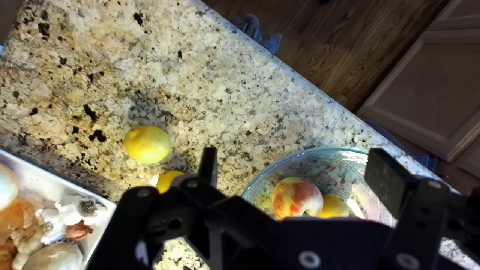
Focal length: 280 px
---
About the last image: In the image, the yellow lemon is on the left.
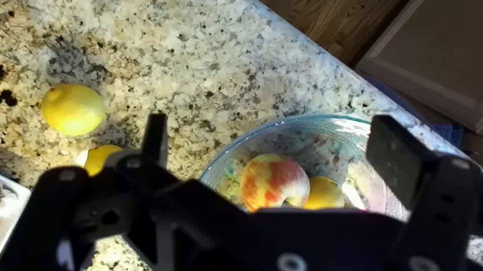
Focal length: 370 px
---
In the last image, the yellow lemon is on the left.
